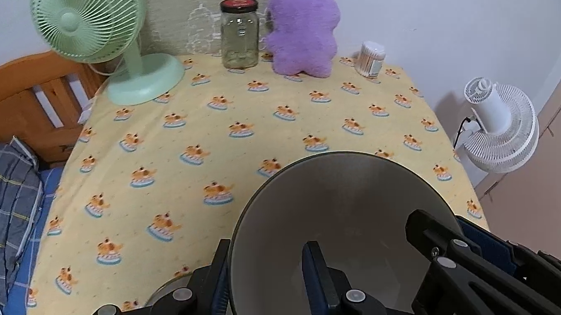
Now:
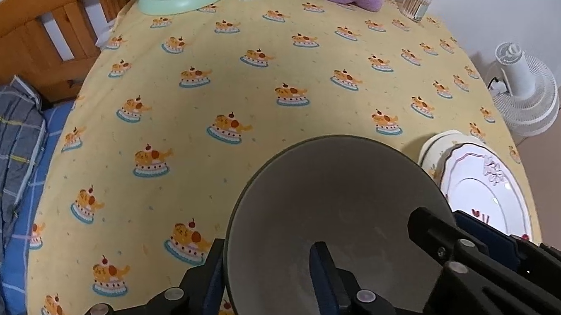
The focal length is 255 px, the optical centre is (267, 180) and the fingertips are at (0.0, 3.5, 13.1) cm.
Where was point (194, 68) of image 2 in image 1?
[143, 168]
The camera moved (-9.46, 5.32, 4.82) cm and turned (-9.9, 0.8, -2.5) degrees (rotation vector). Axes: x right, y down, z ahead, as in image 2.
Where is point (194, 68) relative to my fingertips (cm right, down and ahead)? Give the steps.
Same point in image 1: (143, 168)
Lens distortion: too large to triangulate
Depth ≈ 28.2 cm
Right of the camera ≈ -9.0 cm
Down from the camera ≈ -13.7 cm
Offset = (right, down, depth) − fingertips = (-9.0, -13.7, 28.2) − (0.0, 3.5, 13.1) = (-9.0, -17.2, 15.1) cm
If I closed now, would that point be between the fingertips? no
